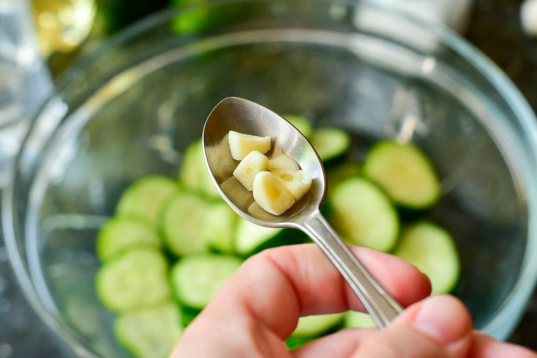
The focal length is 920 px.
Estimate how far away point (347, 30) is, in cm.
53.5
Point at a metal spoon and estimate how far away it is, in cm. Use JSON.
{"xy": [302, 209], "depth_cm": 30.1}
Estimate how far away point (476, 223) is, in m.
0.487
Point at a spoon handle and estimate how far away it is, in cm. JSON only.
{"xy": [352, 271], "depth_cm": 28.7}
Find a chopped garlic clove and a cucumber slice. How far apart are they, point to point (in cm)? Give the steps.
Chopped garlic clove: at (271, 193), depth: about 29.9 cm
Cucumber slice: at (403, 173), depth: about 49.9 cm
Gap across the image: about 7.3 cm
Depth gap = 49.9 - 29.9 = 20.0 cm
Distance = sqrt(gap across the image^2 + depth gap^2) = sqrt(7.3^2 + 20.0^2) = 21.3 cm
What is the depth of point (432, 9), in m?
0.539
